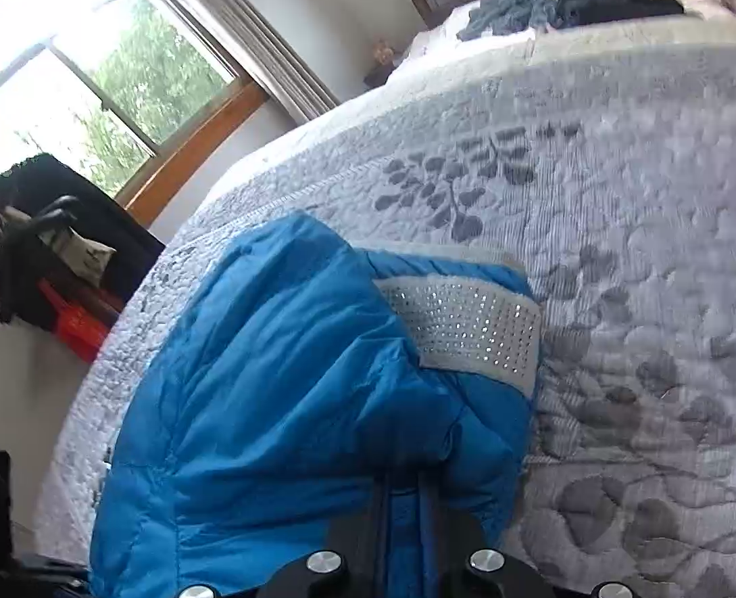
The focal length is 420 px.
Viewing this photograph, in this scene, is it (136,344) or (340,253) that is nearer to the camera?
(340,253)

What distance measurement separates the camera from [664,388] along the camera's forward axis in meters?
0.136

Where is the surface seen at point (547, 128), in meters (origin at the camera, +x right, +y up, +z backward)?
(0.143, 0.149, -0.306)

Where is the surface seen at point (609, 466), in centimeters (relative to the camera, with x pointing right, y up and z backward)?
(9.3, -6.1, -13.0)

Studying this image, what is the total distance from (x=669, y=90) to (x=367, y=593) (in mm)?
403

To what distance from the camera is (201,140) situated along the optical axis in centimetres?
178.6

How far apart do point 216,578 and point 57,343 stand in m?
1.625

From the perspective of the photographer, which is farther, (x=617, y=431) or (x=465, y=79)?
(x=465, y=79)

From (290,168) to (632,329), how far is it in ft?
1.884

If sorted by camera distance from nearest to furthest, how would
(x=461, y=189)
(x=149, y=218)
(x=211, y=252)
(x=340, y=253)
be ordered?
1. (x=340, y=253)
2. (x=461, y=189)
3. (x=211, y=252)
4. (x=149, y=218)

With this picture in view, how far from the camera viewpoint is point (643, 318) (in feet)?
0.529

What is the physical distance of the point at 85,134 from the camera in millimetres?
1463

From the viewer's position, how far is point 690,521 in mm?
99

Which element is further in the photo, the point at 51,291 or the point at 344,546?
the point at 51,291

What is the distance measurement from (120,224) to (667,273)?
4.811 feet

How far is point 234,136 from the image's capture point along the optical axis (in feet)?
6.295

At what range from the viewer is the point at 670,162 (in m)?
0.210

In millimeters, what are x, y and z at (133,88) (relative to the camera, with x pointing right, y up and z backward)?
(-1157, 1095, -1635)

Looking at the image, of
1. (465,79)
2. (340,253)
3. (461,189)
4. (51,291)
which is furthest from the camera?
(51,291)

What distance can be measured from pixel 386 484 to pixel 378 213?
11.10 inches

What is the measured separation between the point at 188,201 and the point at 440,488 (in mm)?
1892

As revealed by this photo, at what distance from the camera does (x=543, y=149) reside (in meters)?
0.287

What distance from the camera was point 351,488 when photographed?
0.109 m
